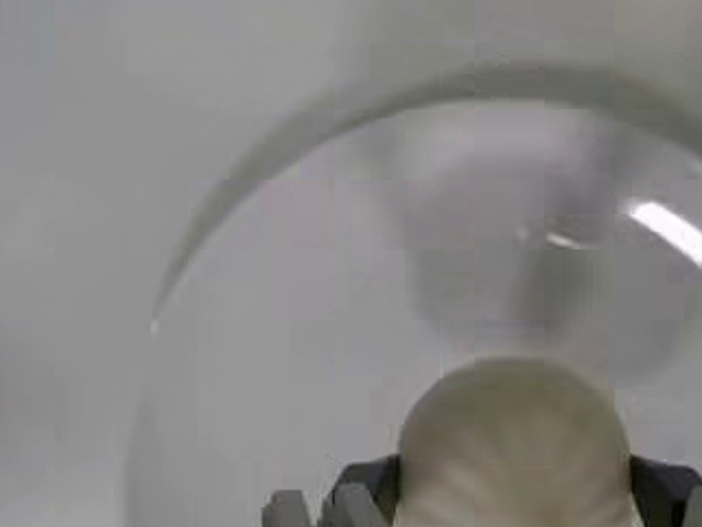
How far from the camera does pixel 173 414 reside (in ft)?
1.020

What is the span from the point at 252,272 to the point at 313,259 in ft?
0.082

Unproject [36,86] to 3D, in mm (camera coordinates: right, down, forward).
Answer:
(-127, -72, 328)

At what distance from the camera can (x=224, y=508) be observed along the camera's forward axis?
321 millimetres

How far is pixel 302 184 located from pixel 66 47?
11.8 centimetres

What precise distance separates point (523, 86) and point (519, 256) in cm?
7.4

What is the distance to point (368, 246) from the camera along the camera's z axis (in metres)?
0.304

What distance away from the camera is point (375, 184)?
0.294 meters

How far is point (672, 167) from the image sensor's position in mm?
275

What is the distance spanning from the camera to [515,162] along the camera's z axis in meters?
0.288

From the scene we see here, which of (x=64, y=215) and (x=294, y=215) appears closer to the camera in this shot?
(x=294, y=215)

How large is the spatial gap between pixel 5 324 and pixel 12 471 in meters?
0.065

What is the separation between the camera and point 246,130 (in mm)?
320

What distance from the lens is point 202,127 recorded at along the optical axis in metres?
0.322

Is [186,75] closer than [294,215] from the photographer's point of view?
No

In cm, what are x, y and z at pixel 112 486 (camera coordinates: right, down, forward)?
(-10.4, 10.0, 33.6)

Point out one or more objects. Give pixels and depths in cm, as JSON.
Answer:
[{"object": "plate", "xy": [267, 361], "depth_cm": 31.4}]
